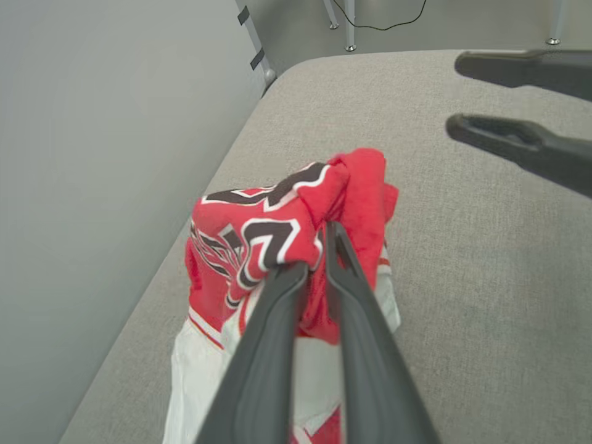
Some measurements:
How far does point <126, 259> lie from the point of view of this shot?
535 millimetres

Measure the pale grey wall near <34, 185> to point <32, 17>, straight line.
200 millimetres

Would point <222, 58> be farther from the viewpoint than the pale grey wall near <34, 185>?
Yep

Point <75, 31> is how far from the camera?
368 millimetres

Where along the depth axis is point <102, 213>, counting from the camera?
477 millimetres

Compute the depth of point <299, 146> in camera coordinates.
393 millimetres

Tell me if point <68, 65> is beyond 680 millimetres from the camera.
Nope

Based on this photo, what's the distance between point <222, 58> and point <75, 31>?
285 millimetres

